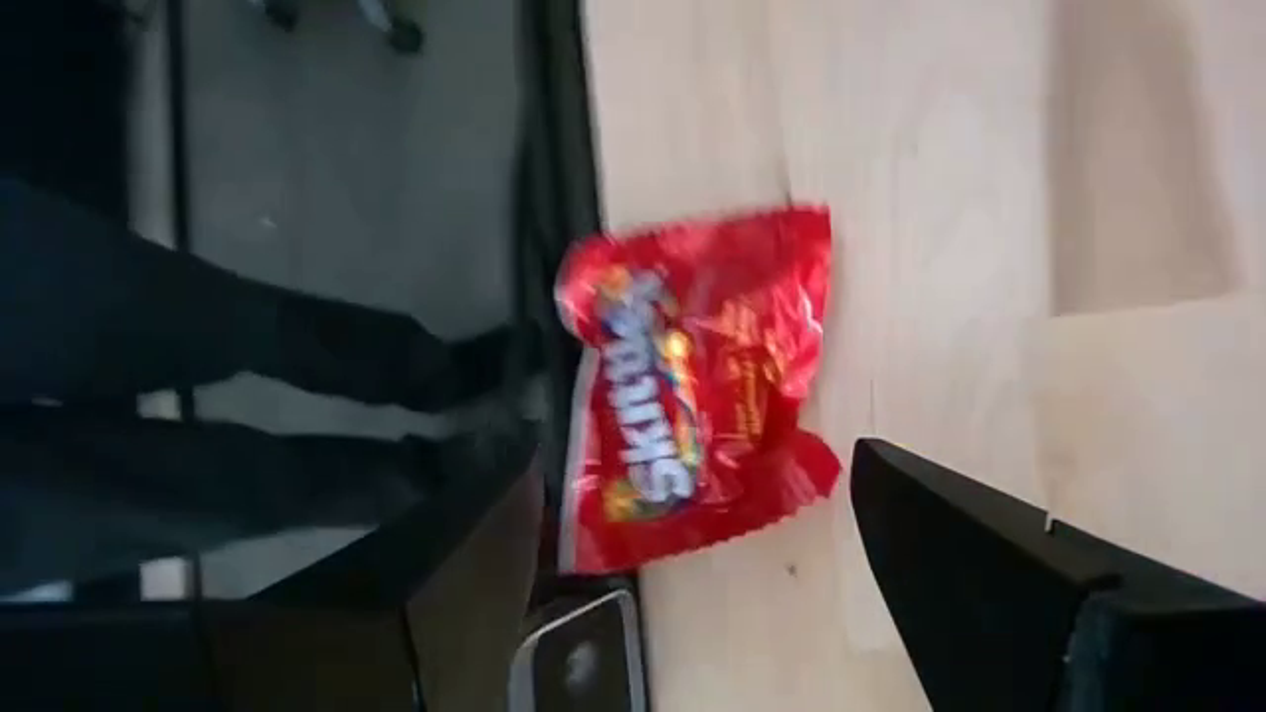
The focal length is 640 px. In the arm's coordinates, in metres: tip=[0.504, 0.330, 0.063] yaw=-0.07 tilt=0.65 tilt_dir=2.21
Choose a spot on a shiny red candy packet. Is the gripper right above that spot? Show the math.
Shiny red candy packet: pixel (691, 386)
Where the gripper would land: (770, 456)
Offset right in the picture ≈ -0.017 m
Offset up in the picture ≈ 0.016 m
Picture right, in the arm's axes = (cos(yaw), sin(yaw)) = (cos(-0.07), sin(-0.07)) = (0.998, -0.070)
Picture up, in the arm's axes = (-sin(yaw), cos(yaw)) = (0.070, 0.998)
Move = offset right × picture right + offset up × picture up = -0.017 × (0.998, -0.070) + 0.016 × (0.070, 0.998) = (-0.016, 0.017) m
Target = tip + move = (0.504, 0.330) + (-0.016, 0.017) = (0.488, 0.347) m
Length of the move = √((-0.016)² + 0.017²) = 0.023 m
Lined up (within 0.02 m)? 0.023 ≥ 0.02, so no
